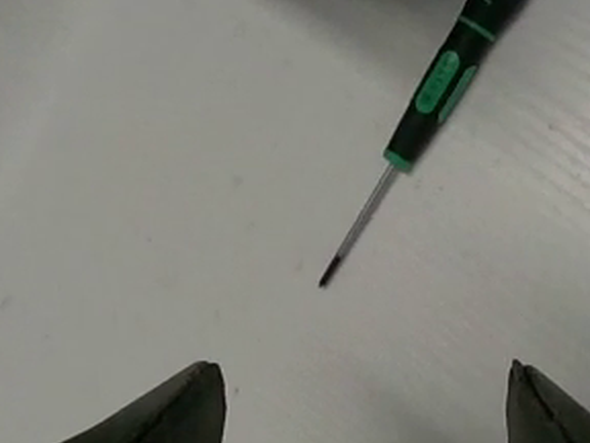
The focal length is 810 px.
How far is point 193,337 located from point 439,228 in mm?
104

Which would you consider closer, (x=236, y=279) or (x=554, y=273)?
(x=554, y=273)

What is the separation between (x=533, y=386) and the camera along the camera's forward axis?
0.123 meters

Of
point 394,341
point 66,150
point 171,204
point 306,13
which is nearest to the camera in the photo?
point 394,341

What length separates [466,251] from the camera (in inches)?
10.12

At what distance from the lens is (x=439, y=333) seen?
0.850 ft

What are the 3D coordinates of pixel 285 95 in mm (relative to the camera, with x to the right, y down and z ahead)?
(-2, -44, 294)

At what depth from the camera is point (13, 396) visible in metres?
0.347

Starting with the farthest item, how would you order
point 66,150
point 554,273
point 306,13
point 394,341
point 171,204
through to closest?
1. point 66,150
2. point 171,204
3. point 306,13
4. point 394,341
5. point 554,273

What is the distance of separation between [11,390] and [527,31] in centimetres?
25.1

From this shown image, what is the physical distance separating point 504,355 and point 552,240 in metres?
0.039

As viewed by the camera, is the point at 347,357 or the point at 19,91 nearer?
the point at 347,357

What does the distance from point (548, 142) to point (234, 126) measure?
0.116 m

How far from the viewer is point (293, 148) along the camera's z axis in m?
0.291

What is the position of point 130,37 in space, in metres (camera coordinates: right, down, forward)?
(-0.063, -0.070, 0.330)

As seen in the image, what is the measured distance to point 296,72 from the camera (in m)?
0.293

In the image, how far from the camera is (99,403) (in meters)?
0.325

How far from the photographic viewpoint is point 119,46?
332mm

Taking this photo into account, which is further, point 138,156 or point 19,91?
point 19,91

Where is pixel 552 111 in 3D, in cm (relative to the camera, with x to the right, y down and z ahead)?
(8.1, -3.4, 24.8)

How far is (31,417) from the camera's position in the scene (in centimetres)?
34.1

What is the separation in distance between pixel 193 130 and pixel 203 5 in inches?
1.84

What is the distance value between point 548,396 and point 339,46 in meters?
0.188
